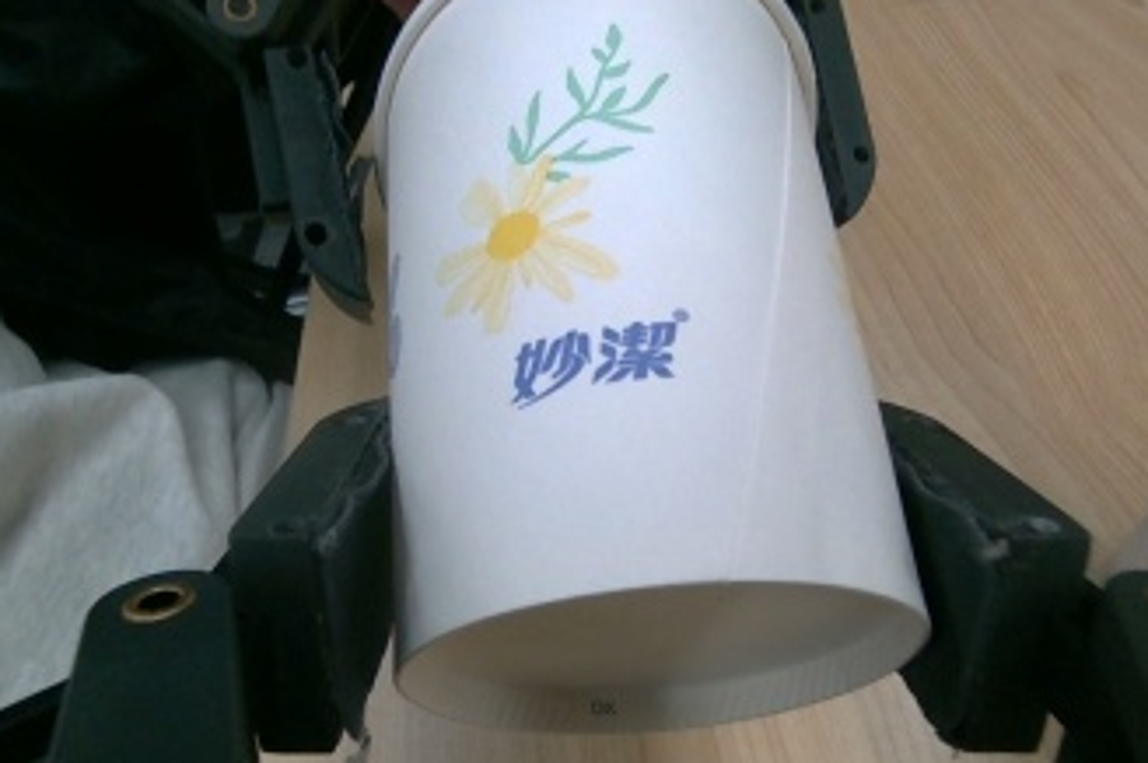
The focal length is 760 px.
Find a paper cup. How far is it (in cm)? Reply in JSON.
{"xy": [659, 568], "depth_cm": 5.7}
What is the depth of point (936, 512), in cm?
7.0
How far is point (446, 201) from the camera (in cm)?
8.1
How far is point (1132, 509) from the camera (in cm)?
21.0
